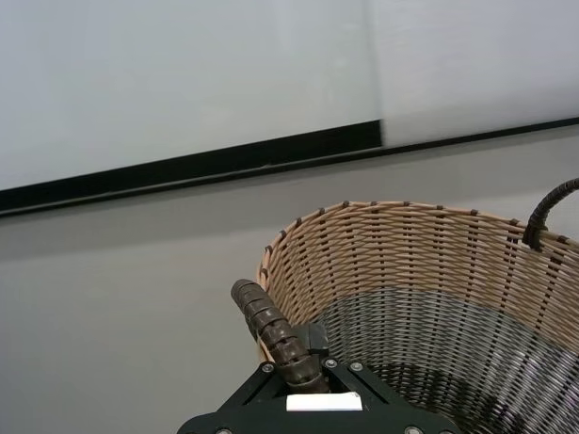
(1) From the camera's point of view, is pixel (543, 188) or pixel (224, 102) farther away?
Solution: pixel (543, 188)
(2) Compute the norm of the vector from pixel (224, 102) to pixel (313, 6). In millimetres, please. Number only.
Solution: 157
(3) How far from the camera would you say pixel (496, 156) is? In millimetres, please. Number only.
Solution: 664
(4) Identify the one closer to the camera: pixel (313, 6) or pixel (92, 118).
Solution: pixel (313, 6)
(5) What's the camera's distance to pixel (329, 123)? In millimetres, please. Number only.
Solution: 502
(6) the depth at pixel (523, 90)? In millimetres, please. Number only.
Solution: 612
